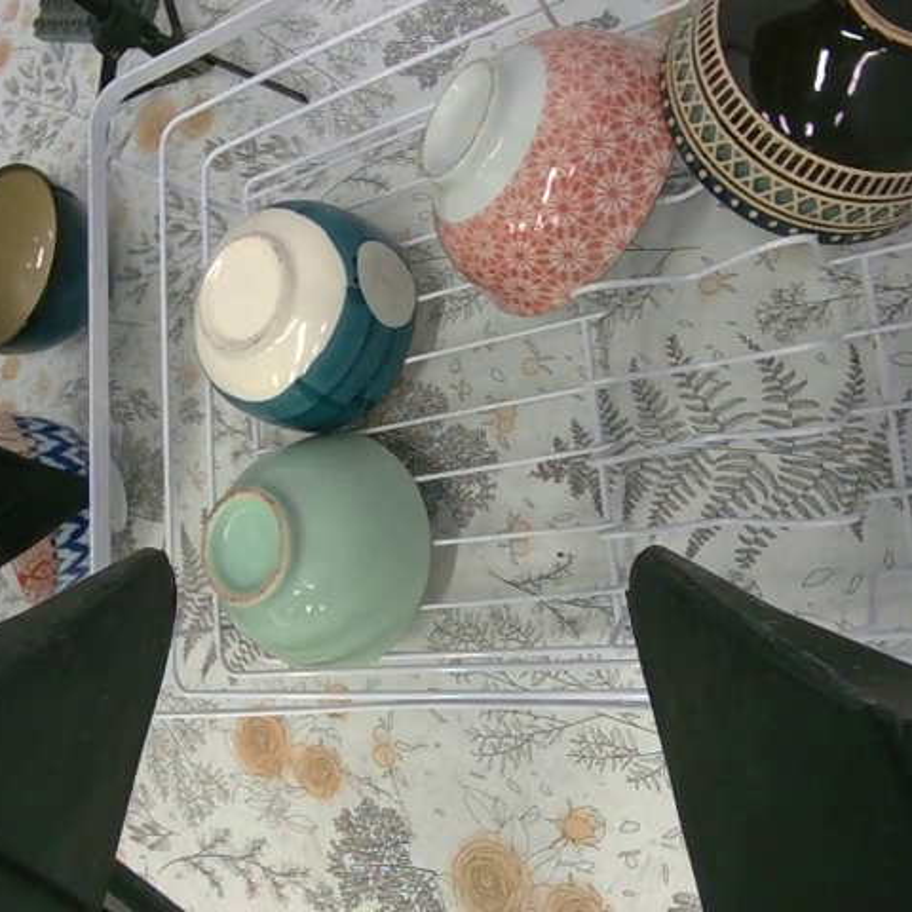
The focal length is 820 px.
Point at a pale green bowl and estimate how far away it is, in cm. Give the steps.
Pixel: (316, 540)
Edge pixels: (317, 437), (317, 664)
Apparent size = 664 - 437 = 227 px
Actual size: about 10.4 cm
Depth = focal length * actual size / apparent size = 820 * 10.4 / 227 = 37.6 cm
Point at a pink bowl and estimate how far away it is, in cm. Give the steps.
Pixel: (546, 190)
Edge pixels: (433, 187), (670, 153)
Apparent size = sqrt((670 - 433)^2 + (187 - 153)^2) = 239 px
Actual size: about 8.7 cm
Depth = focal length * actual size / apparent size = 820 * 8.7 / 239 = 29.8 cm
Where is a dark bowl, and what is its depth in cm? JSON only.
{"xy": [19, 236], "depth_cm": 53.8}
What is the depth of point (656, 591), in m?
0.134
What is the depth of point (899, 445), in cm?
29.8
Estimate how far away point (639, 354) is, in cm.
37.3
